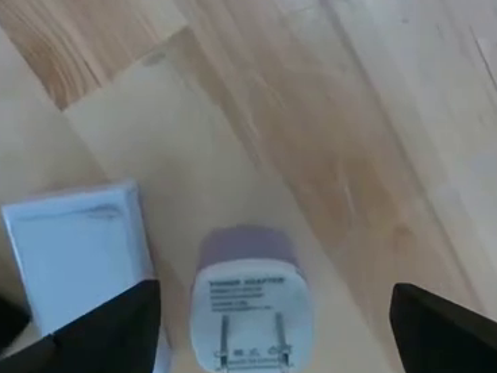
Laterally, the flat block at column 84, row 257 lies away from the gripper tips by 5 cm left.
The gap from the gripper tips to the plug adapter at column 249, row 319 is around 1 cm.
